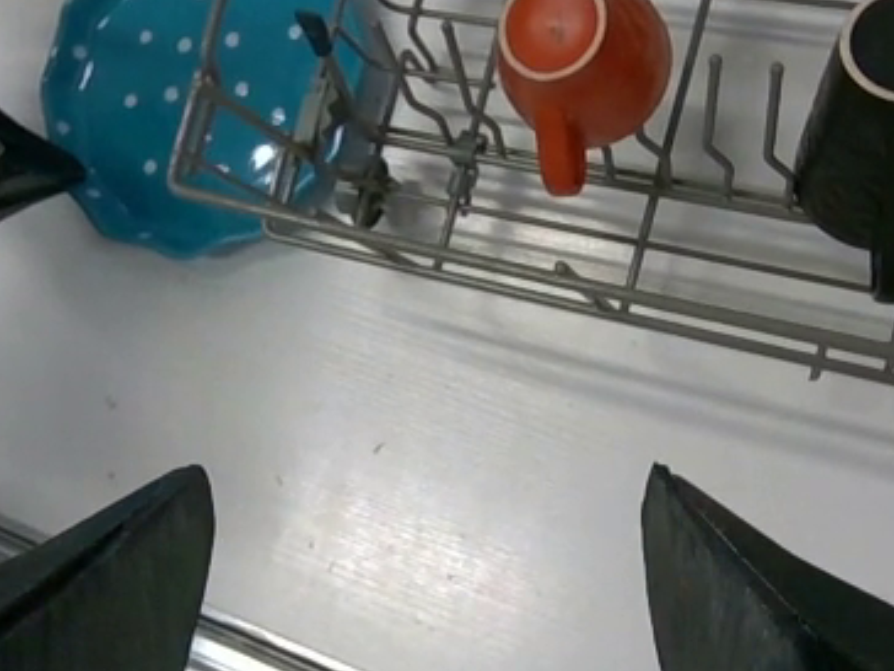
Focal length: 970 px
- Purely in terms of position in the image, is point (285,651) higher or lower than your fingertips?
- In the image, point (285,651) appears lower than the fingertips.
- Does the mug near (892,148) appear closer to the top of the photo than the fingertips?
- Yes.
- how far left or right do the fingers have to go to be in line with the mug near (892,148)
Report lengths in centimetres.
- From here, 14.9 cm right.
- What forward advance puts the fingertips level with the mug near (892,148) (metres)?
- The mug near (892,148) is 0.184 m ahead.
